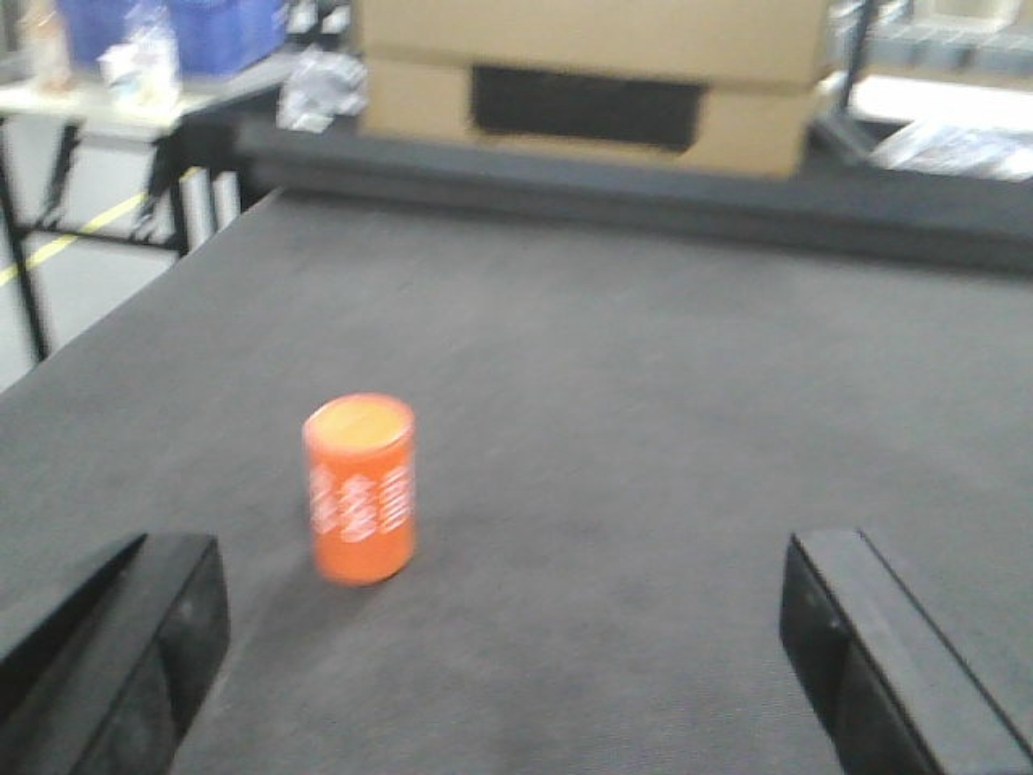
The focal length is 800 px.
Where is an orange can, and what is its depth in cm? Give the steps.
Location: (359, 490)
Edge pixels: (359, 394), (359, 583)
Span in pixels = 583 - 394 = 189 px
Actual span: about 9.0 cm
Depth = focal length * actual span / span in pixels = 800 * 9.0 / 189 = 38.1 cm
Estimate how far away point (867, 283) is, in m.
0.777
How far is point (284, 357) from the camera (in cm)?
58.1
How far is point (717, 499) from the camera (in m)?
0.468
